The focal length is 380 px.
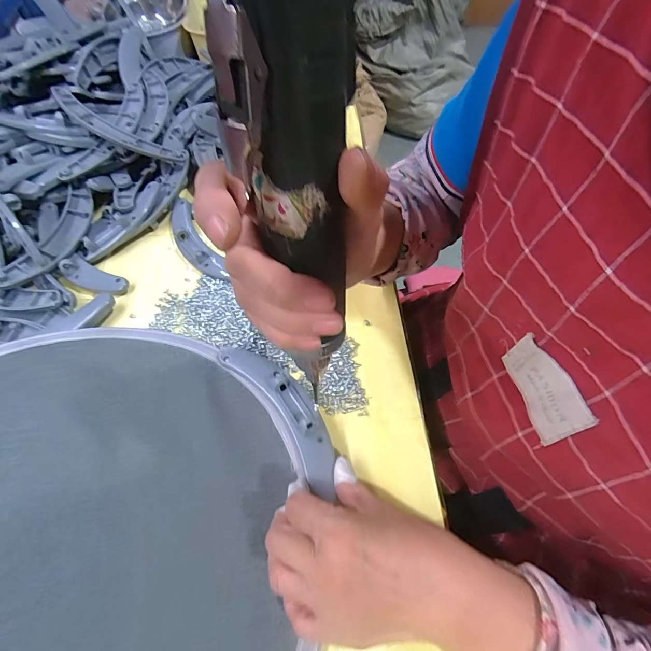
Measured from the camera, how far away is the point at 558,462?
0.223m

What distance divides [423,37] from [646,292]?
2022 mm

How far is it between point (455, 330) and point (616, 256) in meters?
0.149

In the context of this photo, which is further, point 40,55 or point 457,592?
point 40,55

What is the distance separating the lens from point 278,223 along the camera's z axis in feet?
0.535

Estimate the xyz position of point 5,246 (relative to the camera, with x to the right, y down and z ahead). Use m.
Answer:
(-0.362, -0.089, 0.428)

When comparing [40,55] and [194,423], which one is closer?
[194,423]

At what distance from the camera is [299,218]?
15.9 centimetres

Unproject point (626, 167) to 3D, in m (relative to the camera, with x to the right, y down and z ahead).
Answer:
(0.131, -0.069, 0.164)

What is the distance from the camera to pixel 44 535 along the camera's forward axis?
26.3 centimetres

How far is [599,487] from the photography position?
204 millimetres

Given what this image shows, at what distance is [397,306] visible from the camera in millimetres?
384

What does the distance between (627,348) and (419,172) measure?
21.9cm

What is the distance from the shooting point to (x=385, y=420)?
0.325m

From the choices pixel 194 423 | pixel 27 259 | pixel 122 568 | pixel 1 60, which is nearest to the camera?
pixel 122 568

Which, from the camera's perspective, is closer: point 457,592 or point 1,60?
point 457,592

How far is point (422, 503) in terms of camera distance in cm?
28.7

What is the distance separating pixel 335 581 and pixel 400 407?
152mm

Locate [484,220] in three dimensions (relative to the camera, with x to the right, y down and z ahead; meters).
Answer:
(0.115, -0.077, 0.274)

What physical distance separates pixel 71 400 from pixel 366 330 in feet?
0.890

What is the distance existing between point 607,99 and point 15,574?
432 millimetres

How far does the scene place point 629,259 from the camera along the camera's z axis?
165mm

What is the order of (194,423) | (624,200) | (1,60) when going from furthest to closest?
(1,60)
(194,423)
(624,200)
